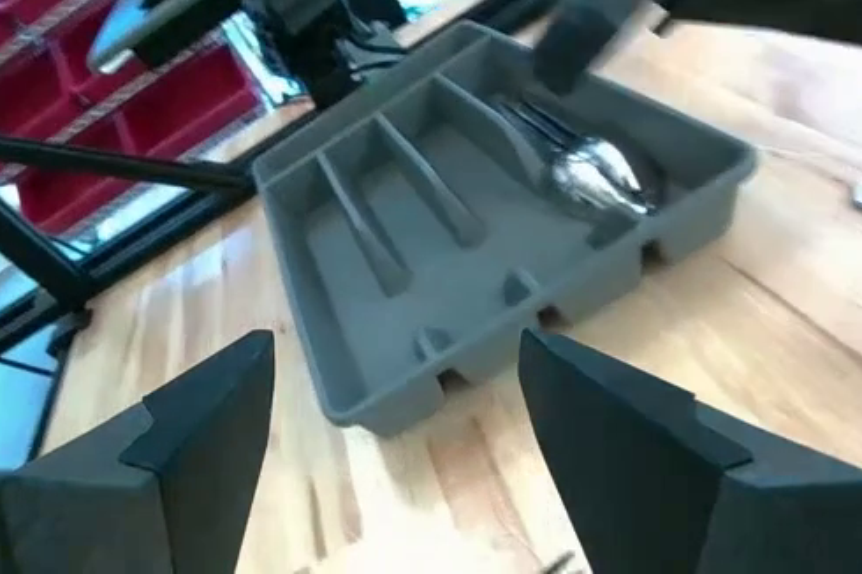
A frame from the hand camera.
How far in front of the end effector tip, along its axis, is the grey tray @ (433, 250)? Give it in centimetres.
27.7 cm.

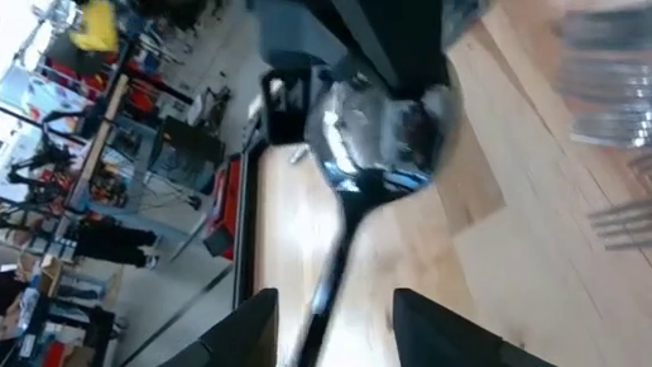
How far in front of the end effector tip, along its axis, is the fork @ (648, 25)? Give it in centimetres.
16.2 cm.

